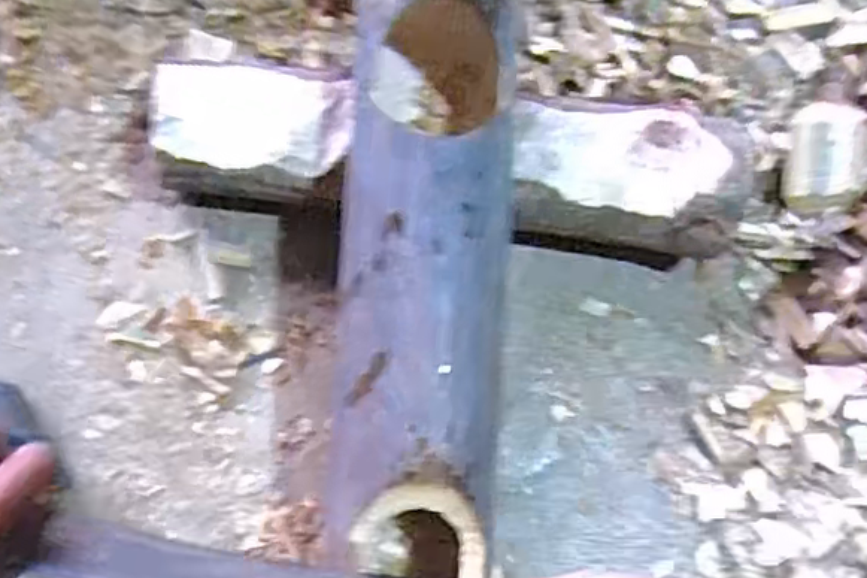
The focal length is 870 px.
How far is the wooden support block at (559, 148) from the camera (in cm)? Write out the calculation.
Edges: (151, 113), (752, 191)
Actual size ≈ 32.3 cm
Size in pixels = √((752 - 151)² + (191 - 113)²) = 606 px
Distance from the camera = focal length × actual size / size in pixels = 870 × 32.3 / 606 = 46.4 cm
